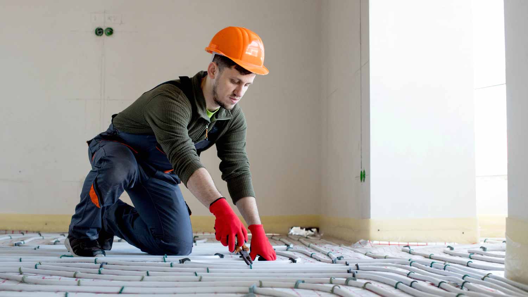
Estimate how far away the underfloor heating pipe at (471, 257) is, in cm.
222.7
